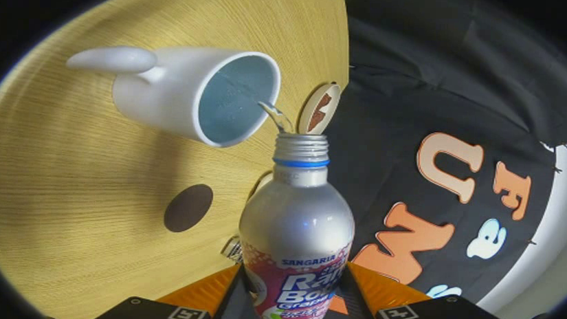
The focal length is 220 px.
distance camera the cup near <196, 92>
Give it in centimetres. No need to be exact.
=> 10
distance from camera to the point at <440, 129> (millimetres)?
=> 634
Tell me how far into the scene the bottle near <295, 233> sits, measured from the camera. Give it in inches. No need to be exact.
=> 4
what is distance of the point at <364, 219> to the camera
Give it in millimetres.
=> 665
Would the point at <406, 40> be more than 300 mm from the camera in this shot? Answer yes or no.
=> yes
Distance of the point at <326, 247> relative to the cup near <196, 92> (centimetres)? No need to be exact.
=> 11
